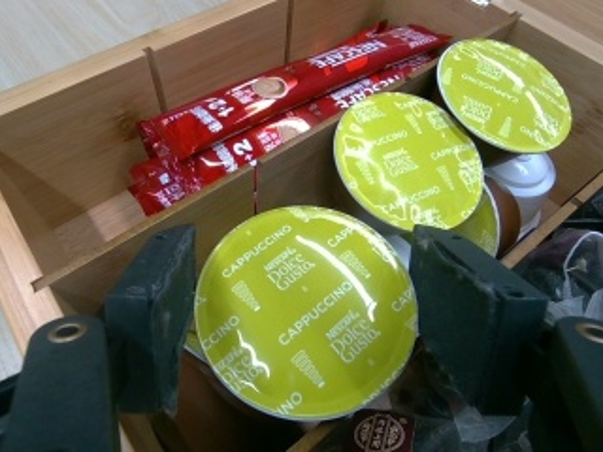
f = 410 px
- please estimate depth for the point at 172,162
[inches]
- Approximately 6.2 in
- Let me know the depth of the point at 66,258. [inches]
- Approximately 6.9 in
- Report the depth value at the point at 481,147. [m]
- Approximately 0.151 m
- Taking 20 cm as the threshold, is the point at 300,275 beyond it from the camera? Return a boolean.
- False
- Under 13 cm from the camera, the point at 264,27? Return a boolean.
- False
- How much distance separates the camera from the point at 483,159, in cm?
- Approximately 15.9 cm
